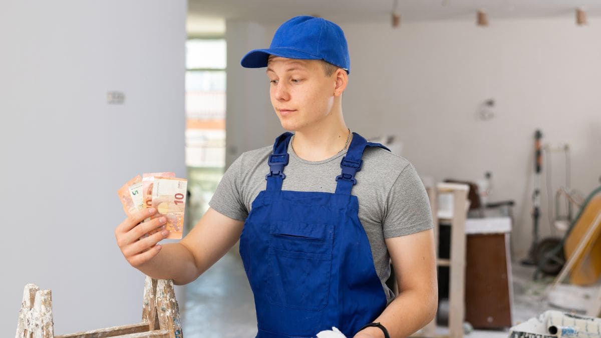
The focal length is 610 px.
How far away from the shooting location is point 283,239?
1.57 meters

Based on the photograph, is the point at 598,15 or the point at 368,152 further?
the point at 598,15

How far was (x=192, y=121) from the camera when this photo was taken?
1225 centimetres

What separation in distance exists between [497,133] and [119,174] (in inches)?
228

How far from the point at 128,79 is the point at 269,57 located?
233 cm

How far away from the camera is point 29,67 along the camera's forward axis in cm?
304

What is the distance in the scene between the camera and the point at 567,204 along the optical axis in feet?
26.1

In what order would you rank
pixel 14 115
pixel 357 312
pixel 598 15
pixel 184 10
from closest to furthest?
pixel 357 312
pixel 14 115
pixel 184 10
pixel 598 15

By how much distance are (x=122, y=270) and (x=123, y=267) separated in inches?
0.9

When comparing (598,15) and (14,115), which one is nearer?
(14,115)

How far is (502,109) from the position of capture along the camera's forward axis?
8.02 meters

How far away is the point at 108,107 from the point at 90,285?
103cm

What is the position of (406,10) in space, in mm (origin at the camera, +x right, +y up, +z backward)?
(1308, 1946, -7488)

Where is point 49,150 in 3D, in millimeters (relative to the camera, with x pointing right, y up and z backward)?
(-1304, 96, -3170)

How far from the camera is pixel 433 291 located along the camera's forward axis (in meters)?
1.55

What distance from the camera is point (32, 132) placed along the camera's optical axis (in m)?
3.07

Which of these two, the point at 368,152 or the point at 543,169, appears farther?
the point at 543,169

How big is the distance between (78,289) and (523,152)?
20.5ft

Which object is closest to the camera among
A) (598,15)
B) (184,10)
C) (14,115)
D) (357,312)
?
(357,312)

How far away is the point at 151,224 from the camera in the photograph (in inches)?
53.2

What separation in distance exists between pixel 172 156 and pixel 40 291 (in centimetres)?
291

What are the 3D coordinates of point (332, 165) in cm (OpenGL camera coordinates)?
(8, 1, -162)

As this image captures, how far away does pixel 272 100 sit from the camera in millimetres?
1612
